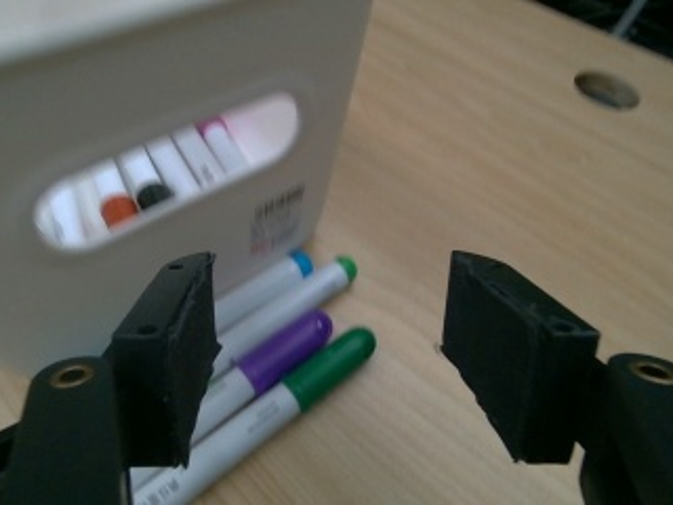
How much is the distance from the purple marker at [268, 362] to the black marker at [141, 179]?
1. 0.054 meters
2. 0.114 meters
2
